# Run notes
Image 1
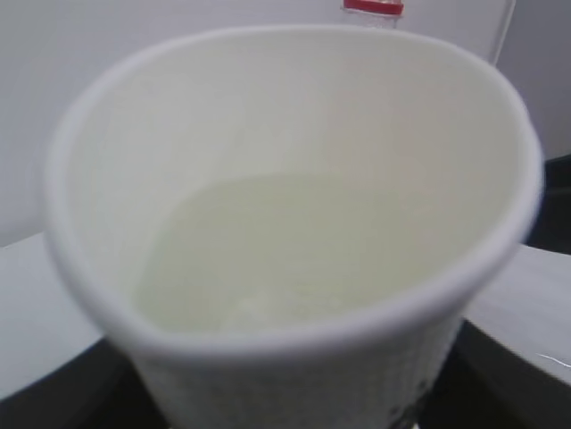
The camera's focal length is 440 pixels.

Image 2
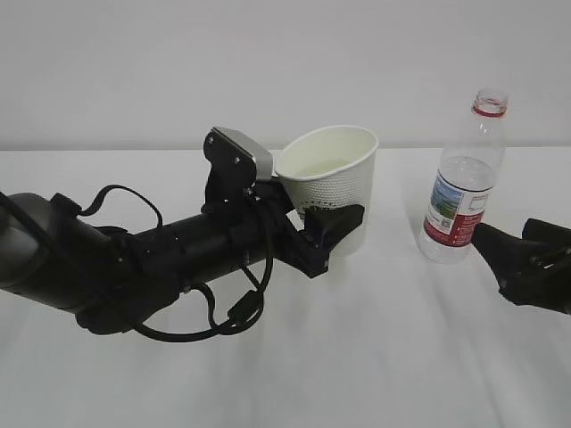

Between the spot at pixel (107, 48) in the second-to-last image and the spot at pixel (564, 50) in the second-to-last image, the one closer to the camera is the spot at pixel (107, 48) in the second-to-last image.
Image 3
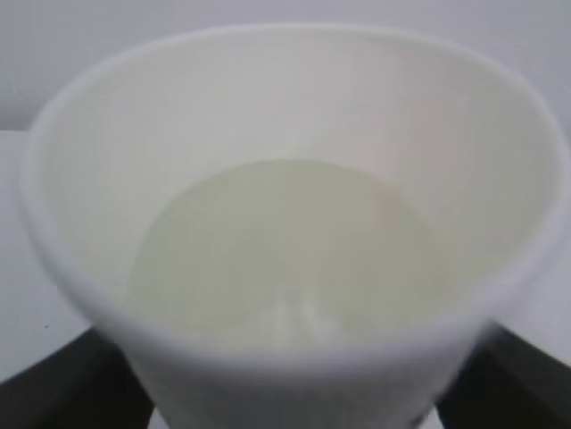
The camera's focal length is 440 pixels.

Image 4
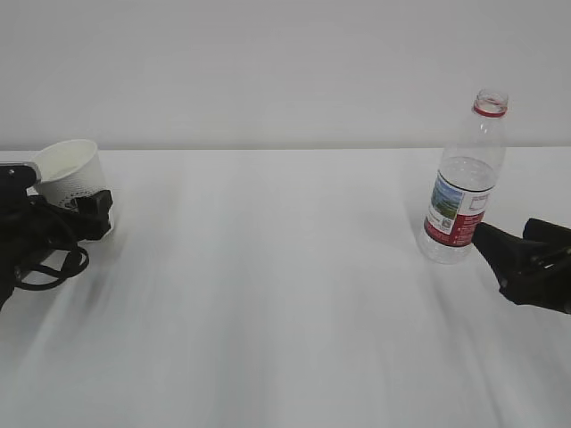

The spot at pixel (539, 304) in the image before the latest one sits 195 mm from the camera.
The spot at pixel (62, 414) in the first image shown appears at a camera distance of 62 mm.
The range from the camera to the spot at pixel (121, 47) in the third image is 284 mm.
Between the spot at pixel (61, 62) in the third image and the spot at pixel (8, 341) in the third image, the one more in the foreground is the spot at pixel (8, 341) in the third image.
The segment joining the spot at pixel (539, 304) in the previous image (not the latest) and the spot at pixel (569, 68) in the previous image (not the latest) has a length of 192 mm.
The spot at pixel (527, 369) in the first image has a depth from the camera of 71 mm.
